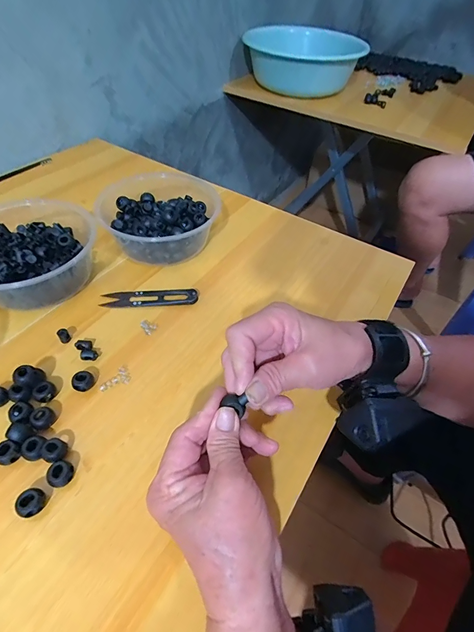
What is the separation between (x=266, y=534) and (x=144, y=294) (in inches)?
10.20

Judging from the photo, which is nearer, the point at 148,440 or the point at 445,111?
the point at 148,440

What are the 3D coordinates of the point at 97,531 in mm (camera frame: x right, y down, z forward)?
(-94, 145, 230)

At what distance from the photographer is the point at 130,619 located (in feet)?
0.658

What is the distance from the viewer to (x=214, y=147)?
2.939 feet

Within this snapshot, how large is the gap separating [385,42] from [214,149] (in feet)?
2.131

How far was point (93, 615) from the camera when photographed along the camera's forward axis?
20.1 centimetres

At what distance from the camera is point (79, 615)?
0.201m

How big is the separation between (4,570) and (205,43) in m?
0.886

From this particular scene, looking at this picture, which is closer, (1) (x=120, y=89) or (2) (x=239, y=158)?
(1) (x=120, y=89)

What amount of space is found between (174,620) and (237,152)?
101.4cm

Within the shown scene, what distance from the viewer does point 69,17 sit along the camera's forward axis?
1.627 feet

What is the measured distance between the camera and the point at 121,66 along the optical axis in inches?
23.15

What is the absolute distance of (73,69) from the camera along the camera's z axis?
53.1cm

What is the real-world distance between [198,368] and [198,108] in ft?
2.315

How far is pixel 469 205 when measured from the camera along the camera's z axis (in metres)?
0.660

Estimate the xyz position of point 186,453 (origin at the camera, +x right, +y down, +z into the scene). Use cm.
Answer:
(-3.1, 8.4, 21.0)

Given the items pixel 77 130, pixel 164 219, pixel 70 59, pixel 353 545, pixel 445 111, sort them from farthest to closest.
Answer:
1. pixel 445 111
2. pixel 353 545
3. pixel 77 130
4. pixel 70 59
5. pixel 164 219

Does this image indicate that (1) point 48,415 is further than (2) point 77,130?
No

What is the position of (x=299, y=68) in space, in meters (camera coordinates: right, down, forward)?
(0.124, -0.496, 0.686)

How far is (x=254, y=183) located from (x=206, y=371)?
98.8cm

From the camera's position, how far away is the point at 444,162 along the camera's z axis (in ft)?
2.127

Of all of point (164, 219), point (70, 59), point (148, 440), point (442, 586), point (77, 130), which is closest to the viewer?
point (148, 440)
